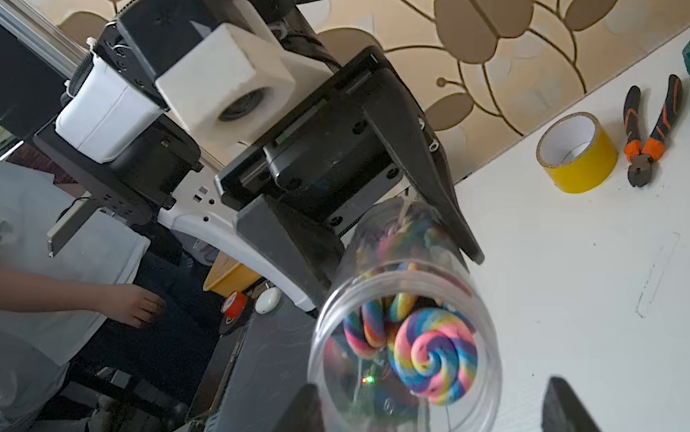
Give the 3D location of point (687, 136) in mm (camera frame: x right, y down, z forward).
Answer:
(387, -81, 453)

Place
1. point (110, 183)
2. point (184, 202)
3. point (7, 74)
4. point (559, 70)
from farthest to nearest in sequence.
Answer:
point (7, 74), point (559, 70), point (184, 202), point (110, 183)

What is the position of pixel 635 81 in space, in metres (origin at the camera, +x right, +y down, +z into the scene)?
(0.403, -0.172, 0.559)

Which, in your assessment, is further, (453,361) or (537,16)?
(537,16)

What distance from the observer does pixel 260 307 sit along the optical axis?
1.020m

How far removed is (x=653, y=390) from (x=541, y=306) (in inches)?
5.61

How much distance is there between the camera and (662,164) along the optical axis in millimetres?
460

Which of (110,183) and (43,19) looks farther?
(43,19)

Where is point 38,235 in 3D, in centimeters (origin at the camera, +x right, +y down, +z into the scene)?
(-80.2, 3.3, 139.7)

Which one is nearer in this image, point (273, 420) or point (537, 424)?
point (537, 424)

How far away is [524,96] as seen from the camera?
0.709 meters

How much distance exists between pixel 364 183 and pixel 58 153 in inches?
13.82

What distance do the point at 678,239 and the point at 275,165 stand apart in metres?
0.407

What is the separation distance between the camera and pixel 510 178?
655 millimetres

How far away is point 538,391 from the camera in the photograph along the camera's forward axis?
0.448m

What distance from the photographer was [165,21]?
0.140 m

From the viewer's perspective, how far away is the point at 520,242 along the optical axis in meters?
0.572

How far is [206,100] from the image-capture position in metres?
0.135

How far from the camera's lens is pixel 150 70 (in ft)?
0.462

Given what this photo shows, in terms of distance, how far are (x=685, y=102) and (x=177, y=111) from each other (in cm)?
57.5

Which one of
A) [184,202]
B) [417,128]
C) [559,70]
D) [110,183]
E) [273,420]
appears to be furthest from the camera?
[273,420]

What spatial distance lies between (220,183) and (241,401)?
732 millimetres

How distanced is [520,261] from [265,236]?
0.429 metres
